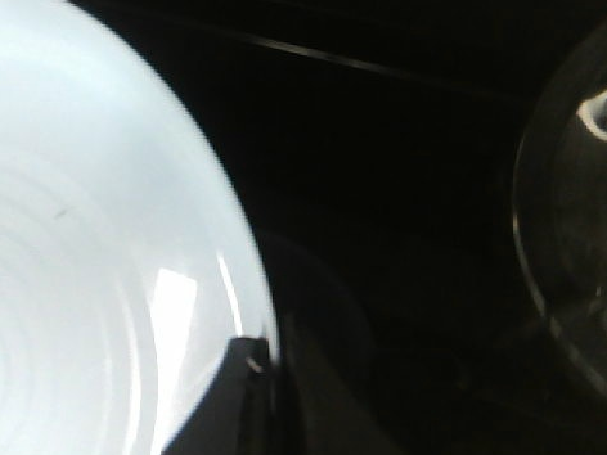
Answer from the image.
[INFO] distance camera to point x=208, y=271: 13.0 cm
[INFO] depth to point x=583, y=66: 23.8 cm
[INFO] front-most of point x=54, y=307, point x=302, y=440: Point x=302, y=440
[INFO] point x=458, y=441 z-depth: 22.4 cm
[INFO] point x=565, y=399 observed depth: 22.2 cm
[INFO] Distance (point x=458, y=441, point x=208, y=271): 13.5 cm
